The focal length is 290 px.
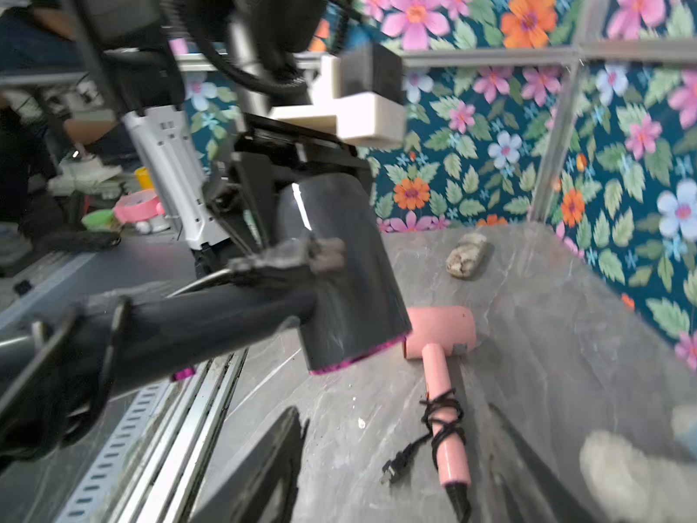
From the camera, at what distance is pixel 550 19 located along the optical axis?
0.604 metres

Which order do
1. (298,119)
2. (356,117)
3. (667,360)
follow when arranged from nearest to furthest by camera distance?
(356,117) → (298,119) → (667,360)

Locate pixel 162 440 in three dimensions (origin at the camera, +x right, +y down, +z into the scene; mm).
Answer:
(-246, 223, 432)

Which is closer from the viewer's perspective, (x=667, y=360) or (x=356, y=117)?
(x=356, y=117)

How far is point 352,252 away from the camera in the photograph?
0.183m

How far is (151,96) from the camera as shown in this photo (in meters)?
0.409

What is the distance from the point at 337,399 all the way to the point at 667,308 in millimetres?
583

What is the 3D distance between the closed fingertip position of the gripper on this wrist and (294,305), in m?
0.090

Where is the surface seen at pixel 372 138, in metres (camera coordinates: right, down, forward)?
(0.014, -0.063, 0.159)

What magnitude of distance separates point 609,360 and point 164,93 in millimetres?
767

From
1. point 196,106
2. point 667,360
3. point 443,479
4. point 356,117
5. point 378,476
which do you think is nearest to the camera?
point 356,117

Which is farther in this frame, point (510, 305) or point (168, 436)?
point (510, 305)

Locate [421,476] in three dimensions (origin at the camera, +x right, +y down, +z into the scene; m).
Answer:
(0.091, 0.244, 0.355)

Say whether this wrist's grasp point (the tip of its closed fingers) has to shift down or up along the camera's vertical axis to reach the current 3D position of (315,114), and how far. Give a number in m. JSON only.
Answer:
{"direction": "up", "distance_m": 0.133}

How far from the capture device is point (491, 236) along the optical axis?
78.9 cm

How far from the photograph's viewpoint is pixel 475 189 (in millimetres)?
807

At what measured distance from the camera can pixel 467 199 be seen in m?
0.824

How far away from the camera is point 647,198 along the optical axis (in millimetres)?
480

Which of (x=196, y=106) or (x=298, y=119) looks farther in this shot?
(x=196, y=106)

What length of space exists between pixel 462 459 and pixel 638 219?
54.0 centimetres

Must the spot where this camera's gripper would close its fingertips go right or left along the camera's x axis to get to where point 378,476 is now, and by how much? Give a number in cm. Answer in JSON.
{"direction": "right", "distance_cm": 2.7}

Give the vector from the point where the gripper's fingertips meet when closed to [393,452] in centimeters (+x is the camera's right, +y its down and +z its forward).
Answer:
(4.8, 18.2, 28.5)

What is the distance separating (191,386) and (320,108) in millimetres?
471

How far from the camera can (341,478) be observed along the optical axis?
366 mm

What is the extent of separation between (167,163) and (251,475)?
18.61 inches

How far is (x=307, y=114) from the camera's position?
7.31 inches

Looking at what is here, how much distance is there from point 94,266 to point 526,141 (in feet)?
3.747
